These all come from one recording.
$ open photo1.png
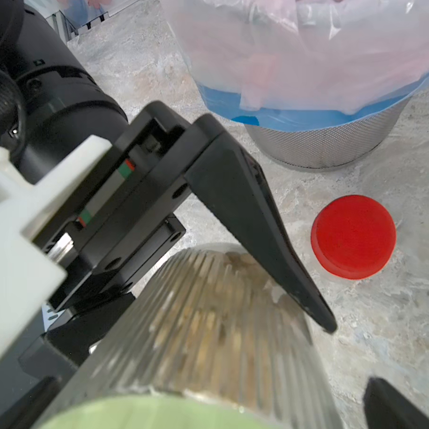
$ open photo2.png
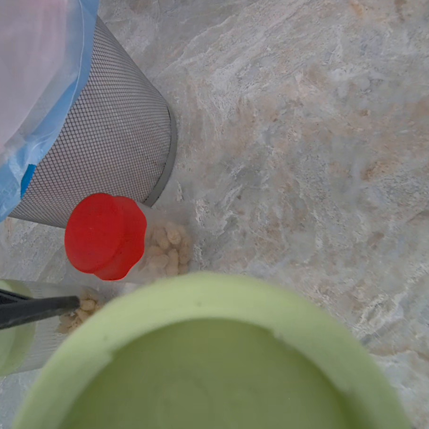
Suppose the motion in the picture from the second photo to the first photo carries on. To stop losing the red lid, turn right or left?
right

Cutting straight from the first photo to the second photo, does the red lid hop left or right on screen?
left

